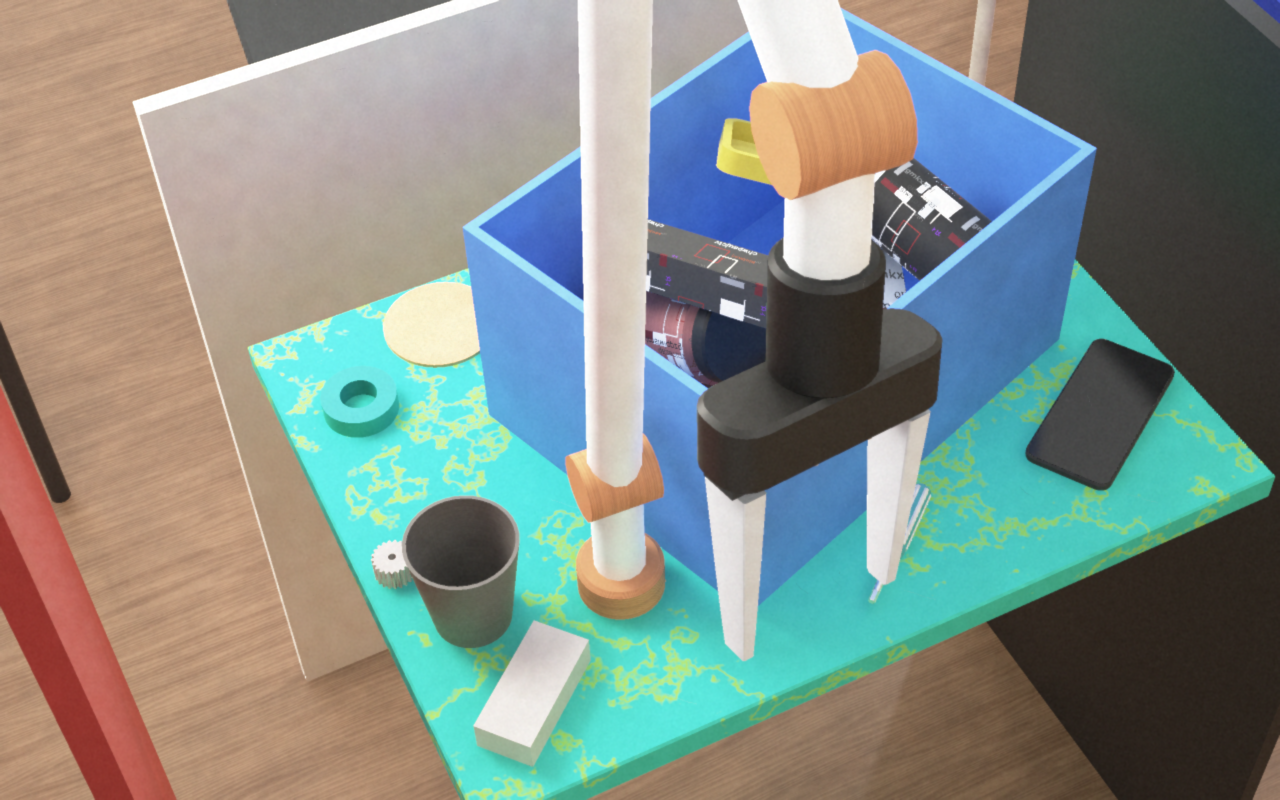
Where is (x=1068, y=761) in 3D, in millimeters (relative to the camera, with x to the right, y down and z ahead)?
(527, 445, 2354)

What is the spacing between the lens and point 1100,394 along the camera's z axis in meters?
1.614

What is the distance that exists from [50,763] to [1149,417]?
147.9 centimetres

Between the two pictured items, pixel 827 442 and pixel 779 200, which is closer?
pixel 827 442

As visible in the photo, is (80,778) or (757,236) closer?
(757,236)

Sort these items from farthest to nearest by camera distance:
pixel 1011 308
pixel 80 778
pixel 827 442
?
pixel 80 778, pixel 1011 308, pixel 827 442

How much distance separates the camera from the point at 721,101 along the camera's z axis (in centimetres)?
162.2

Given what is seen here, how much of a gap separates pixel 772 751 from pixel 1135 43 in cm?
104.1

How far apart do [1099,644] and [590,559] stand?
94.0 cm

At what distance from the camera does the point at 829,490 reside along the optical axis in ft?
4.837

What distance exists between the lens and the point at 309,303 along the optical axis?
6.592 ft

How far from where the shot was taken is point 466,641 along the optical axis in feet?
4.807

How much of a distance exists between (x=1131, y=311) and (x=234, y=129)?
2.915ft

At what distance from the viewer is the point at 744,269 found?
4.764 ft

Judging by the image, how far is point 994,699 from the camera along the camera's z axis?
241.6 centimetres

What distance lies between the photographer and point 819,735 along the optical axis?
2.389 meters

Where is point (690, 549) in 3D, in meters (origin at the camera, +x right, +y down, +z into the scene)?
(0.039, 0.117, 1.496)

